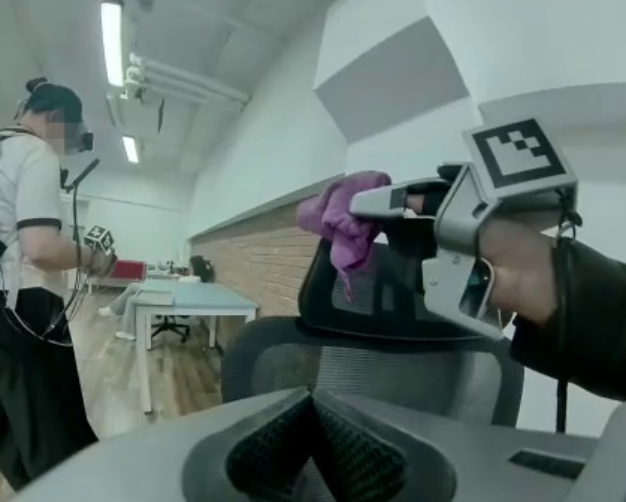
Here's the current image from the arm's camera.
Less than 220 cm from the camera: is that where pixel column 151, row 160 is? No
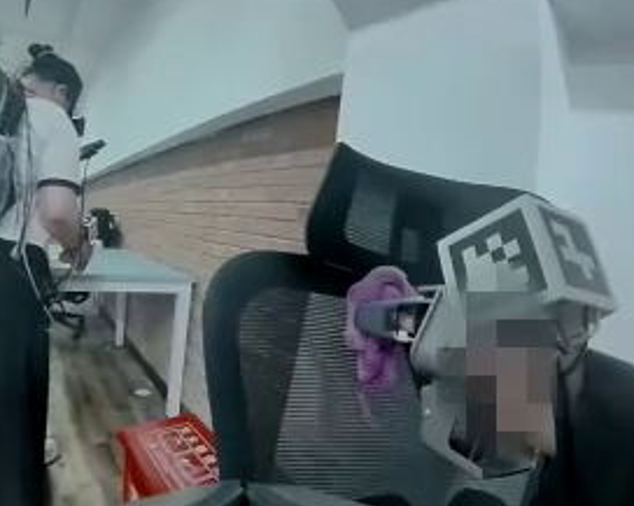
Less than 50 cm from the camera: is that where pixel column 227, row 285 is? Yes
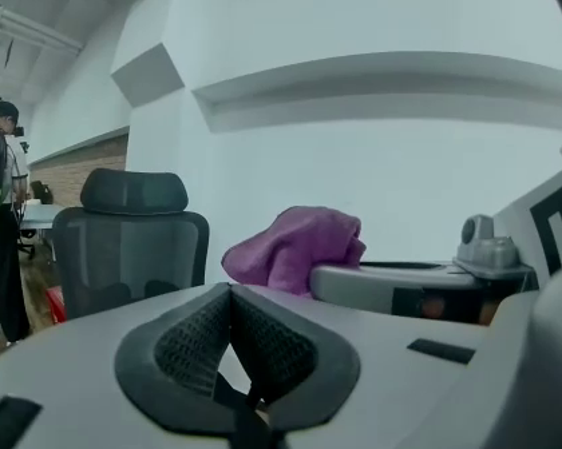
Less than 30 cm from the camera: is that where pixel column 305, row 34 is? No
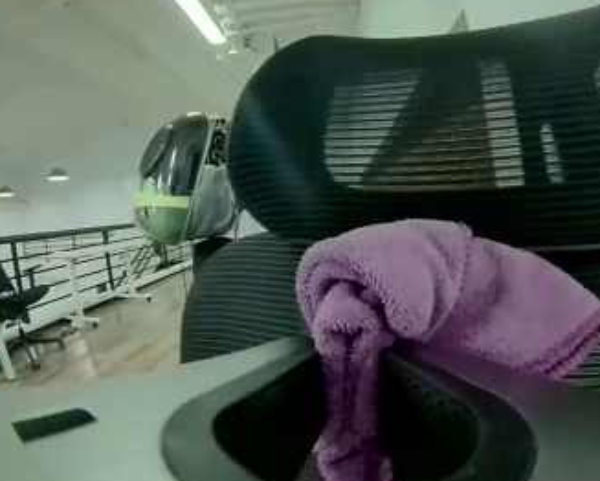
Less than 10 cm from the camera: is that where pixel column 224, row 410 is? Yes
